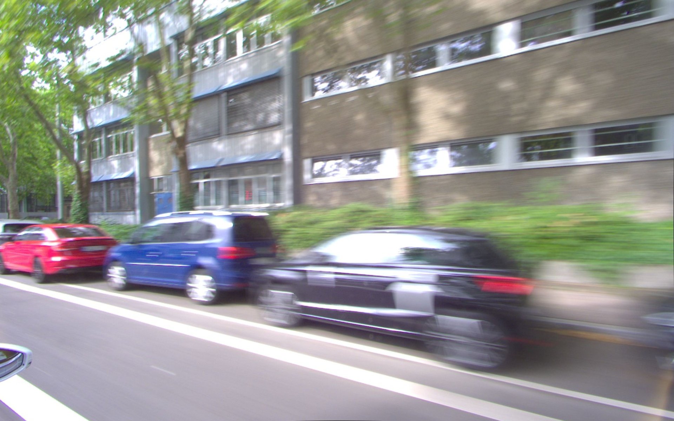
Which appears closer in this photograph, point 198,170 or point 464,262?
point 464,262

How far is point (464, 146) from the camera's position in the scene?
13.1 m

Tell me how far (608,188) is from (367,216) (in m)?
7.48

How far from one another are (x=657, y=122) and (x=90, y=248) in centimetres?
1595

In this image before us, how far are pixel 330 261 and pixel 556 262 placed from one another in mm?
4715

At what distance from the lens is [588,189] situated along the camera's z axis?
35.0 feet

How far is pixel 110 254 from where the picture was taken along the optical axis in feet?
25.2

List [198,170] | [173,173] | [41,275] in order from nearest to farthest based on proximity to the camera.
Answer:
[41,275]
[198,170]
[173,173]

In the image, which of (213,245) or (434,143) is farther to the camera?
(434,143)

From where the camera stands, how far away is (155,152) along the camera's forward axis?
2292cm

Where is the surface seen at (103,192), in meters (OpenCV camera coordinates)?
(-17.26, -1.73, 25.47)

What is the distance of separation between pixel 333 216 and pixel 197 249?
4.58 meters

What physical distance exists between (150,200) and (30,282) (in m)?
16.1

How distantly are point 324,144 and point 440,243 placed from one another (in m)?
12.5

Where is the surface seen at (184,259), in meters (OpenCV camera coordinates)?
(-2.84, 0.76, 6.41)

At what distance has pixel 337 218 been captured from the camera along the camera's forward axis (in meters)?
10.1

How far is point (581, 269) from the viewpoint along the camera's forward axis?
6.32 m

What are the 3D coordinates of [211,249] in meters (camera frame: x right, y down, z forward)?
(-2.25, 0.56, 6.16)

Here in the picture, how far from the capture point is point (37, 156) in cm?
3364

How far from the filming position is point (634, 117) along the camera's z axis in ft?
33.0

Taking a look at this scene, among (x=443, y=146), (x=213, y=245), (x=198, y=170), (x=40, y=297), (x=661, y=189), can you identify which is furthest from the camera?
(x=198, y=170)

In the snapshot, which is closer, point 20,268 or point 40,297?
point 40,297

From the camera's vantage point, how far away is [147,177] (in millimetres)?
23264
